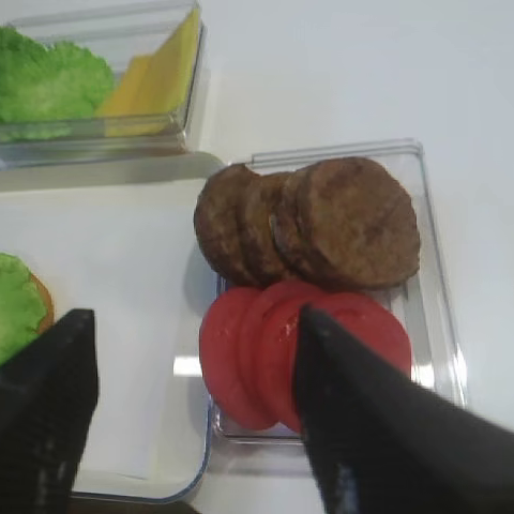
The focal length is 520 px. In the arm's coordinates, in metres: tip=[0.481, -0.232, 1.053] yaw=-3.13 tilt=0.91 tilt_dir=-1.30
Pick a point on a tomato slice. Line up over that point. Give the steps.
Tomato slice: at (218, 336)
Going straight down, the gripper lands at: (311, 454)
Error right in the image ≈ -0.040 m
Error up in the image ≈ 0.057 m
Image right, in the arm's axes = (cos(yaw), sin(yaw)) = (cos(-3.13), sin(-3.13)) = (-1.000, -0.012)
Image up, in the arm's axes = (-sin(yaw), cos(yaw)) = (0.012, -1.000)
Move = error right · image right + error up · image up = -0.040 · (-1.000, -0.012) + 0.057 · (0.012, -1.000) = (0.041, -0.057) m
Target = tip + move = (0.481, -0.232) + (0.041, -0.057) = (0.522, -0.289) m
Length of the move = √(0.041² + (-0.057)²) = 0.070 m
Already lined up (within 0.02 m)? 0.070 ≥ 0.02, so no
